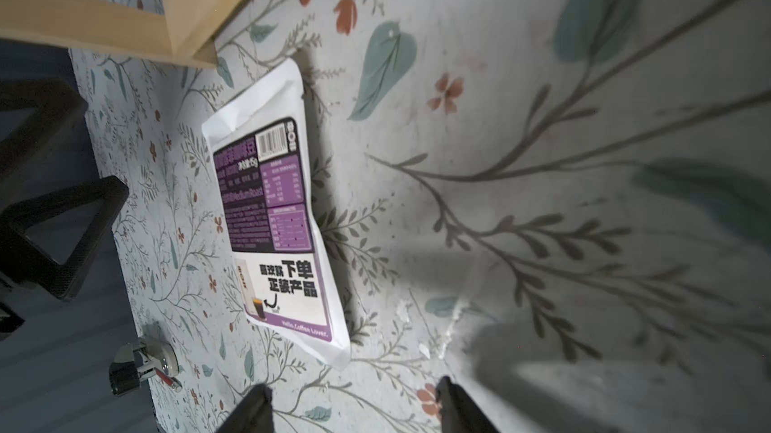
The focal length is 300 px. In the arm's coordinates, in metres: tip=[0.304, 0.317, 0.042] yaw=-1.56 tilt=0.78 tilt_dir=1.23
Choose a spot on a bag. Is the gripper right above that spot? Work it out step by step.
Bag: at (253, 132)
Spot straight below the gripper: (415, 354)
Gap right in the image ≈ -0.083 m
Gap up in the image ≈ 0.079 m
Image right, in the arm's axes = (cos(yaw), sin(yaw)) = (cos(-1.56), sin(-1.56)) = (0.011, -1.000)
Image up, in the arm's axes = (-sin(yaw), cos(yaw)) = (1.000, 0.011)
Move = gap right · image right + gap up · image up = -0.083 · (0.011, -1.000) + 0.079 · (1.000, 0.011) = (0.078, 0.084) m
New position = tip + move = (0.304, 0.317) + (0.078, 0.084) = (0.382, 0.401) m
Distance to move = √(0.078² + 0.084²) = 0.115 m
Lined up (within 0.02 m)? 0.115 ≥ 0.02, so no
